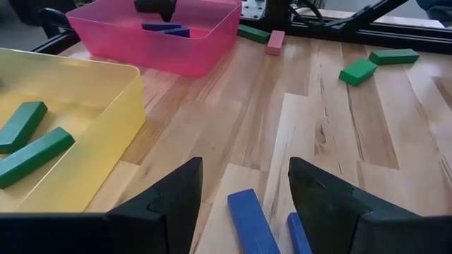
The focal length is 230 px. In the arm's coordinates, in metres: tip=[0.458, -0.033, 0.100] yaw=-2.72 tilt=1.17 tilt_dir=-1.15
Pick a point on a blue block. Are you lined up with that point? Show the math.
Blue block: pixel (258, 242)
Spot straight below the gripper: (240, 244)
Error right in the picture ≈ 0.014 m
Error up in the picture ≈ 0.001 m
Picture right, in the arm's axes = (cos(yaw), sin(yaw)) = (cos(-2.72), sin(-2.72)) = (-0.912, -0.409)
Picture up, in the arm's axes = (-sin(yaw), cos(yaw)) = (0.409, -0.912)
Move = error right × picture right + error up × picture up = 0.014 × (-0.912, -0.409) + 0.001 × (0.409, -0.912) = (-0.012, -0.007) m
New position = tip + move = (0.458, -0.033) + (-0.012, -0.007) = (0.446, -0.040) m
Distance to move = √((-0.012)² + (-0.007)²) = 0.014 m
Lined up (within 0.02 m)? 0.014 < 0.02, so yes
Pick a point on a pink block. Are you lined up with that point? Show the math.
Pink block: pixel (277, 37)
Spot straight below the gripper: (240, 244)
Error right in the picture ≈ 0.081 m
Error up in the picture ≈ 0.365 m
Picture right, in the arm's axes = (cos(yaw), sin(yaw)) = (cos(-2.72), sin(-2.72)) = (-0.912, -0.409)
Picture up, in the arm's axes = (-sin(yaw), cos(yaw)) = (0.409, -0.912)
Move = error right × picture right + error up × picture up = 0.081 × (-0.912, -0.409) + 0.365 × (0.409, -0.912) = (0.075, -0.366) m
New position = tip + move = (0.458, -0.033) + (0.075, -0.366) = (0.533, -0.399) m
Distance to move = √(0.075² + (-0.366)²) = 0.374 m
Lined up (within 0.02 m)? 0.374 ≥ 0.02, so no
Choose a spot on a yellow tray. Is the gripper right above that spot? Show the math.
Yellow tray: pixel (88, 90)
Spot straight below the gripper: (240, 244)
Error right in the picture ≈ -0.190 m
Error up in the picture ≈ 0.180 m
Picture right, in the arm's axes = (cos(yaw), sin(yaw)) = (cos(-2.72), sin(-2.72)) = (-0.912, -0.409)
Picture up, in the arm's axes = (-sin(yaw), cos(yaw)) = (0.409, -0.912)
Move = error right × picture right + error up × picture up = -0.190 × (-0.912, -0.409) + 0.180 × (0.409, -0.912) = (0.247, -0.086) m
New position = tip + move = (0.458, -0.033) + (0.247, -0.086) = (0.705, -0.119) m
Distance to move = √(0.247² + (-0.086)²) = 0.262 m
Lined up (within 0.02 m)? 0.262 ≥ 0.02, so no
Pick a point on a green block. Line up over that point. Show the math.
Green block: pixel (27, 159)
Spot straight below the gripper: (240, 244)
Error right in the picture ≈ -0.210 m
Error up in the picture ≈ 0.076 m
Picture right, in the arm's axes = (cos(yaw), sin(yaw)) = (cos(-2.72), sin(-2.72)) = (-0.912, -0.409)
Picture up, in the arm's axes = (-sin(yaw), cos(yaw)) = (0.409, -0.912)
Move = error right × picture right + error up × picture up = -0.210 × (-0.912, -0.409) + 0.076 × (0.409, -0.912) = (0.223, 0.017) m
New position = tip + move = (0.458, -0.033) + (0.223, 0.017) = (0.681, -0.016) m
Distance to move = √(0.223² + 0.017²) = 0.224 m
Lined up before the move (within 0.02 m)? 0.224 ≥ 0.02, so no
